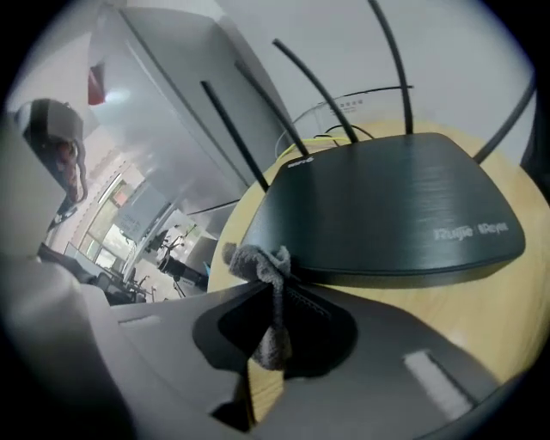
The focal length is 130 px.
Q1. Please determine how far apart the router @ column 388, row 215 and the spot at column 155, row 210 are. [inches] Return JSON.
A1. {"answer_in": 46.0}

